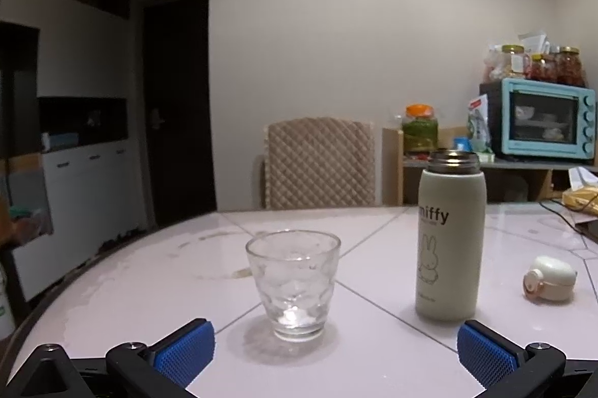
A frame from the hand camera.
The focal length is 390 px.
What distance is the bottle @ [451, 187] from the camera at?
[a] 32 cm
[b] 51 cm
[a]
Width of the bottle @ [451, 187] please.
[a] 6 cm
[b] 31 cm
[c] 18 cm
[d] 10 cm
[a]
